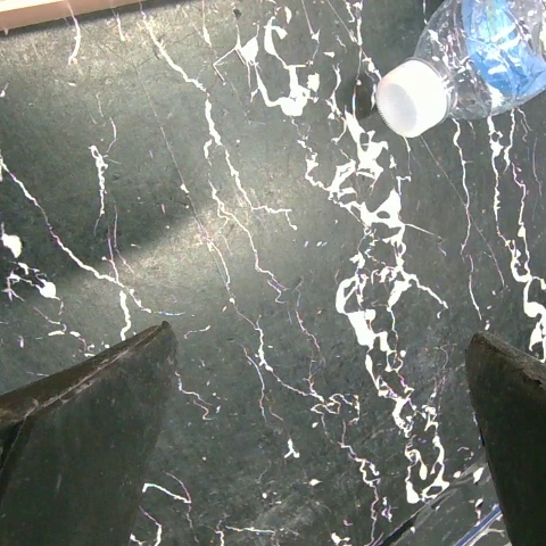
**Question:** How should I move, left or right, to get my gripper in line with the bottle at [498, 46]? Format: JSON
**Answer:** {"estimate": "right"}

**Question:** Tell me whether the jaws would still fall short of the bottle at [498, 46] once pushed 0.06 m along their axis. Format: JSON
**Answer:** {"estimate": true}

